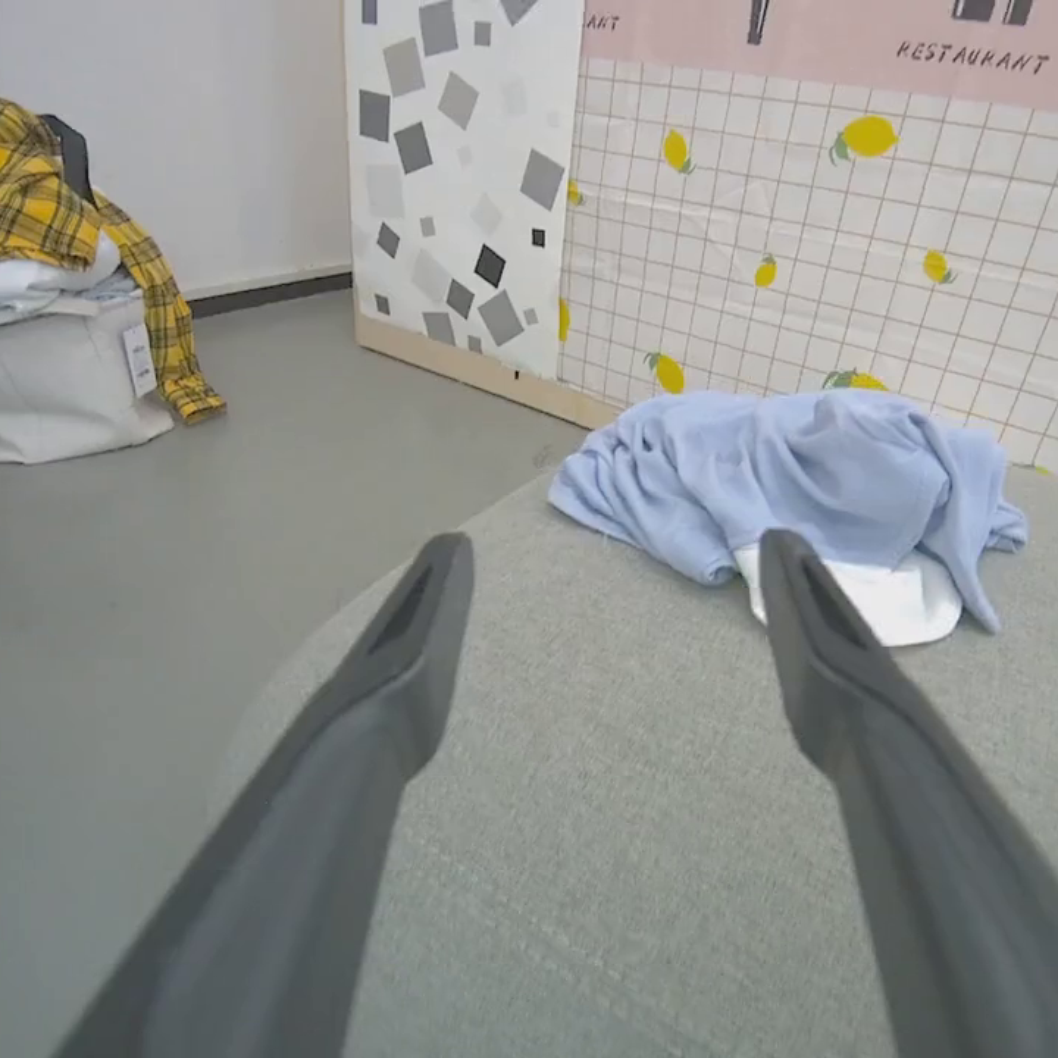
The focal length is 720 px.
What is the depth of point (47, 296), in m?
1.017
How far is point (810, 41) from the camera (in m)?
0.945
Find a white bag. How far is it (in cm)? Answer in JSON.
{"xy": [40, 390], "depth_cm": 110.8}
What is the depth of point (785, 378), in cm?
114.1
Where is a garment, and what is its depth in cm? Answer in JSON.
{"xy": [808, 478], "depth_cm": 36.2}
